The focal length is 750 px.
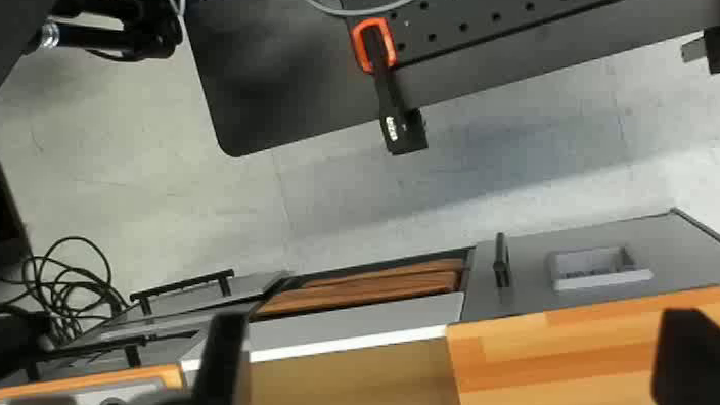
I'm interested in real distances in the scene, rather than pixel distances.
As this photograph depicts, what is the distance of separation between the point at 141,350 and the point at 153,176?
21.65 inches

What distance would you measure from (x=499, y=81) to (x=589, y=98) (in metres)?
0.73

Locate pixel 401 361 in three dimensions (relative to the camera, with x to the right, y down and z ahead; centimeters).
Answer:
(5.0, 19.5, 90.7)

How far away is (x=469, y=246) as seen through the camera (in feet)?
4.61

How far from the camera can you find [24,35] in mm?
411

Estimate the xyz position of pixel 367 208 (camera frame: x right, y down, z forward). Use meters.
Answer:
(0.014, 0.012, 1.451)

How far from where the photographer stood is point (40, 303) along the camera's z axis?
64.22 inches

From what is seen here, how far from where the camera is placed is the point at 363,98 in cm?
69.5

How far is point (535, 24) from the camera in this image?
2.102ft

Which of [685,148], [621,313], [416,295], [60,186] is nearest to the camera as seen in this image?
[621,313]

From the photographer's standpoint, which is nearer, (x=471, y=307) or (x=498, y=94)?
(x=471, y=307)

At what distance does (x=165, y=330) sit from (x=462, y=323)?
0.55 m

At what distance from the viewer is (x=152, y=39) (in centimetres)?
66.1

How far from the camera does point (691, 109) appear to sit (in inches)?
51.21

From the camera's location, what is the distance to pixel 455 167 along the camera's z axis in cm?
140.4

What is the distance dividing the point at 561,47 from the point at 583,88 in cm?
73.0

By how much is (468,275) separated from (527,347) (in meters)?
0.34

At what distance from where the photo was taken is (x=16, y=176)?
1.60 m

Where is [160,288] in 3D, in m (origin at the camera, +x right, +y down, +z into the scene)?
(-0.396, 0.171, 1.461)

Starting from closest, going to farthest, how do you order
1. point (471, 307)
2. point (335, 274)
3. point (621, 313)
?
point (621, 313) → point (471, 307) → point (335, 274)

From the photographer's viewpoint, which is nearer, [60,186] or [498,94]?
[498,94]

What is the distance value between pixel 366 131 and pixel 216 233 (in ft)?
1.24

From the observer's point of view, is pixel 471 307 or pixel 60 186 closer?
pixel 471 307
